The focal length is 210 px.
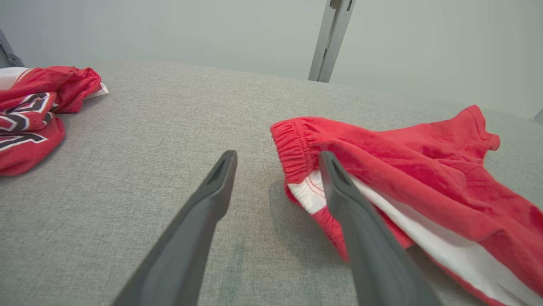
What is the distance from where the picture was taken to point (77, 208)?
0.15 metres

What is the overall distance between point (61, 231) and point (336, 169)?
19.2cm

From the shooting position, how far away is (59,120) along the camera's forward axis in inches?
8.25

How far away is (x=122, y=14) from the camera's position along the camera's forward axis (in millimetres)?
563

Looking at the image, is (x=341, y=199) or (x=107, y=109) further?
(x=107, y=109)

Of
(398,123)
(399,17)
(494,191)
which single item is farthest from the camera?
(399,17)

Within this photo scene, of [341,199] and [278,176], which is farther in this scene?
[278,176]

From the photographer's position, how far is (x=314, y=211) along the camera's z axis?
0.12 metres

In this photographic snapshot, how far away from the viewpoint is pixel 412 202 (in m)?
0.12

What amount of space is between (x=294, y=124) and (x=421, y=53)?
29.43 inches

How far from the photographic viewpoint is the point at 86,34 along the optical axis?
593mm

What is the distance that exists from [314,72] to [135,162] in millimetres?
622

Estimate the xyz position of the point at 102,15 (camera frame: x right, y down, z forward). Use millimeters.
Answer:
(-486, -373, 564)

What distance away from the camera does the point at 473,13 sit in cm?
56.6

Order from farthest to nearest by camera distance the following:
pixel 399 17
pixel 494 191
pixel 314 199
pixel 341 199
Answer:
pixel 399 17 > pixel 494 191 > pixel 314 199 > pixel 341 199

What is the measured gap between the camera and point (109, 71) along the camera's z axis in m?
0.32

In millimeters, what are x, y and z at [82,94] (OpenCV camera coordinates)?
(-222, -61, 232)

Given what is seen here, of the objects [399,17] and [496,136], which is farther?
[399,17]

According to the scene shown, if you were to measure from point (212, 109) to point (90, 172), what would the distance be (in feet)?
0.46

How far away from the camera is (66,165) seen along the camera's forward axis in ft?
0.58

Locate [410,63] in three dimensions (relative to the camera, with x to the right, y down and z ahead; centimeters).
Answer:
(45.3, -27.1, 66.2)

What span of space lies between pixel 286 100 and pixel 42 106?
0.27m

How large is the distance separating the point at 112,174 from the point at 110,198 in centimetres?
2.5
